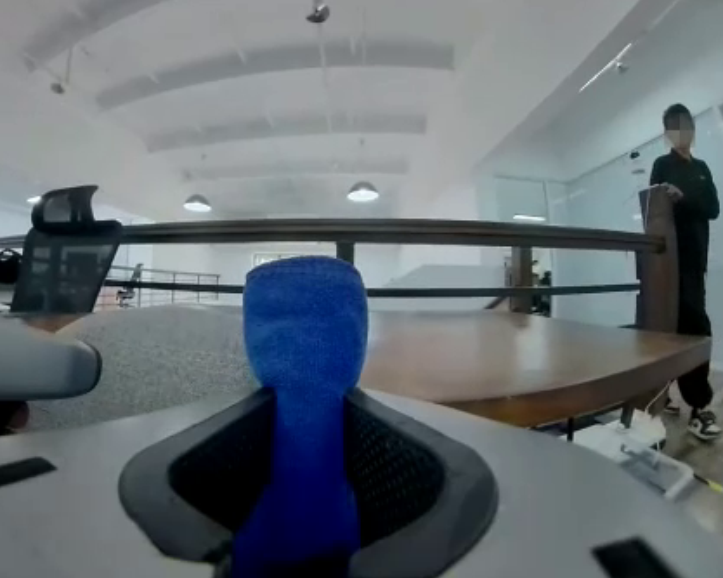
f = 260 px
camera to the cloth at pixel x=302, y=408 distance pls Roughly 10cm
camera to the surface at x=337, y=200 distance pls Roughly 642cm
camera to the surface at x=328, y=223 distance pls Roughly 80cm
